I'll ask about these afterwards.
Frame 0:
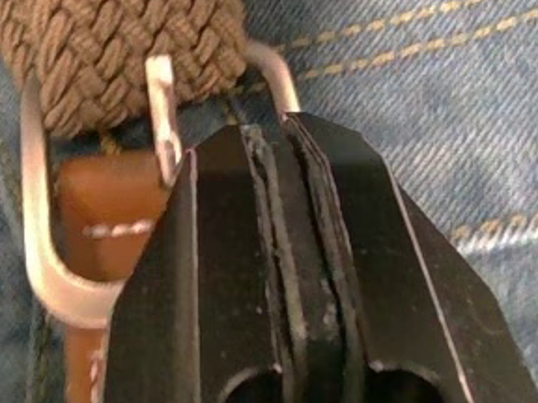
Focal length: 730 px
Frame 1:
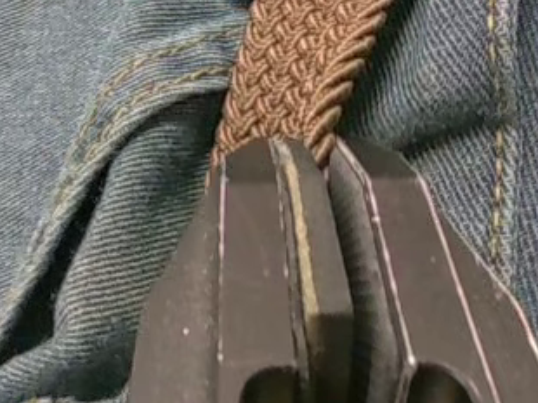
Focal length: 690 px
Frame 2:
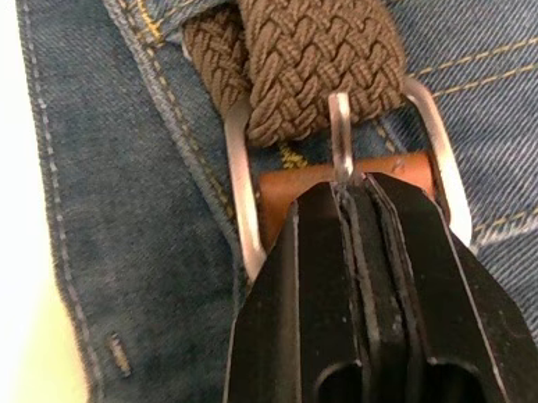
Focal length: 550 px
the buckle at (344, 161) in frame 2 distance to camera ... 10cm
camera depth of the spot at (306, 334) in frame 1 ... 6cm
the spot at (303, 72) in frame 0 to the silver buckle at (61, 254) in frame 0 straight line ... 5cm
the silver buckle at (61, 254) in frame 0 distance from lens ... 10cm
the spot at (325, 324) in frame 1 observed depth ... 6cm
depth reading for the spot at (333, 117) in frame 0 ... 12cm
